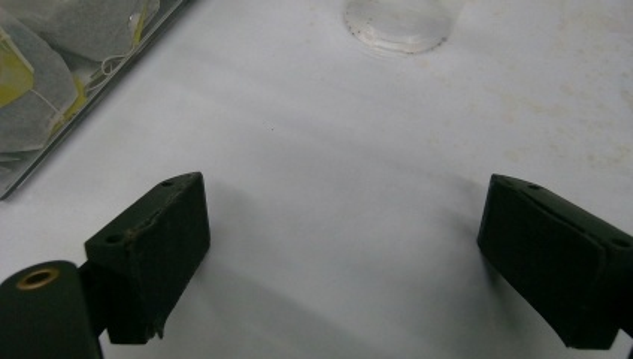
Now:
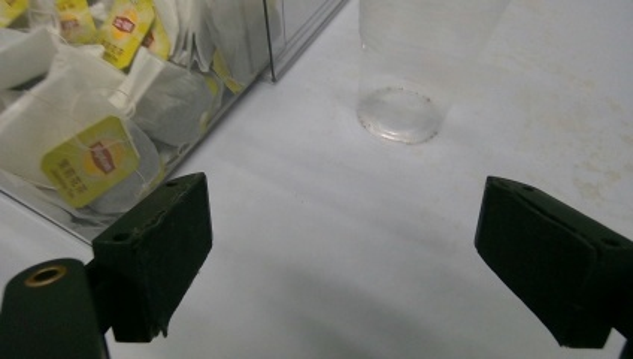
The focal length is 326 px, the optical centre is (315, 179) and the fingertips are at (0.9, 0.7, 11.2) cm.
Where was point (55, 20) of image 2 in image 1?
out of view
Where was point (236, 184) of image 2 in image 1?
[186, 110]
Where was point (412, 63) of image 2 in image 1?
out of view
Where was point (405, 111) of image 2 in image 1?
[405, 13]
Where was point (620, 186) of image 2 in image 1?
out of view
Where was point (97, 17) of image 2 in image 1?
out of view
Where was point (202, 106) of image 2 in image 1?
[130, 4]
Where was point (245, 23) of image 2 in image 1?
out of view
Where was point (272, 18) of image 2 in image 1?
out of view
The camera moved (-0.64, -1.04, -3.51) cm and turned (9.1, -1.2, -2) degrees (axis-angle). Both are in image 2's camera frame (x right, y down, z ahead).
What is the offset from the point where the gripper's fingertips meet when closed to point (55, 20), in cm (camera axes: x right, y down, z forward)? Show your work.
Match in image 1: out of view, so can't triangulate
Estimated depth ~ 13.2 cm
Right of the camera ~ -10.7 cm
Down from the camera ~ -6.5 cm
From the fingertips = (right, down, depth) - fingertips = (-10.7, -6.5, 13.2) - (0.9, 0.7, 11.2) = (-11.6, -7.2, 2.0) cm
Between the fingers? no
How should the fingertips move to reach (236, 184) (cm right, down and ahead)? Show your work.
Match in image 1: (186, 110)
Lens distortion: small
Corrected for the turn = (186, 110) rotated by (-9.1, 1.2, 2) degrees = (198, 159)
Shift in x = 198 - 236 = -38 px
Pixels from centre = 198 - 315 = -117 px
Depth = (focal length * move right - pixels from centre * move ahead) / shift = (326 * (-0.64) - (-117) * (-3.51)) / (-38) = (-208.64 - 410.67) / (-38) = -619.31 / (-38) = 16.3 cm
Right of the camera = (x - centre x) * depth / focal length = (236 - 315) * 16.3 / 326 = -4.0 cm
Down from the camera = (y - centre y) * depth / focal length = (184 - 179) * 16.3 / 326 = 0.2 cm
From the fingertips = (right, down, depth) - fingertips = (-4.0, 0.2, 16.3) - (0.9, 0.7, 11.2) = (-4.9, -0.5, 5.1) cm
Between the fingers? no
